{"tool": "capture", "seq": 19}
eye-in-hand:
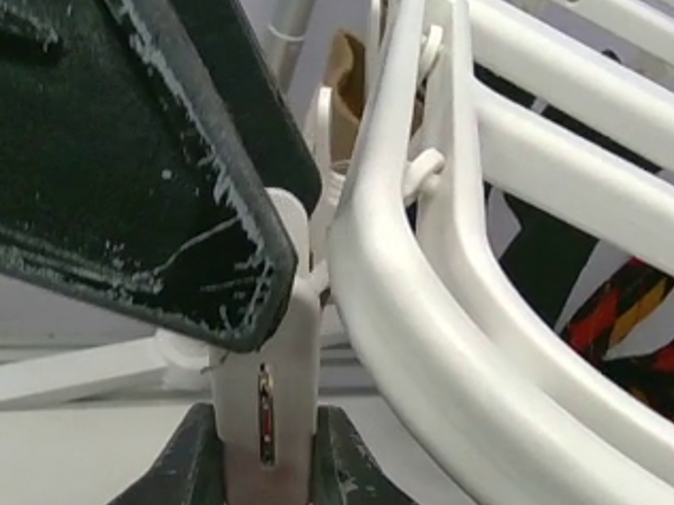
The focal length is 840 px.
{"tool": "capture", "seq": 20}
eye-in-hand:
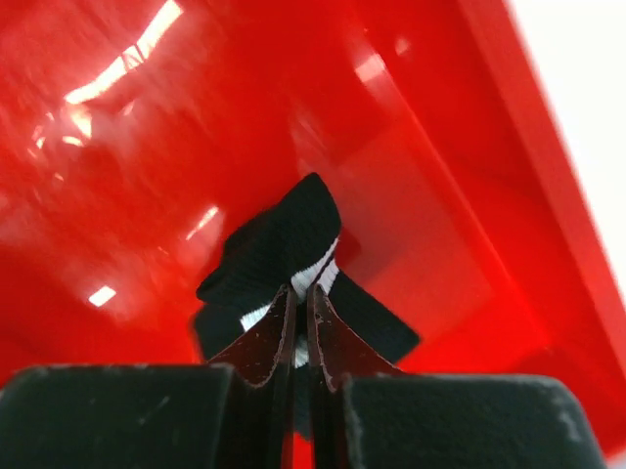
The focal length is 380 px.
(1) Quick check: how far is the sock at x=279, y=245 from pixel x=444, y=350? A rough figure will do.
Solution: 17 cm
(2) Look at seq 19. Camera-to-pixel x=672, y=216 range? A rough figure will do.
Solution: 16 cm
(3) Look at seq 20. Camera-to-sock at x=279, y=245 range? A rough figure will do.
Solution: 15 cm
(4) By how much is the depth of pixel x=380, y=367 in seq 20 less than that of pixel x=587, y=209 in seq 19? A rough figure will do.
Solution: 13 cm
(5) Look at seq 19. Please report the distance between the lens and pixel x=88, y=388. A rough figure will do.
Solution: 58 cm
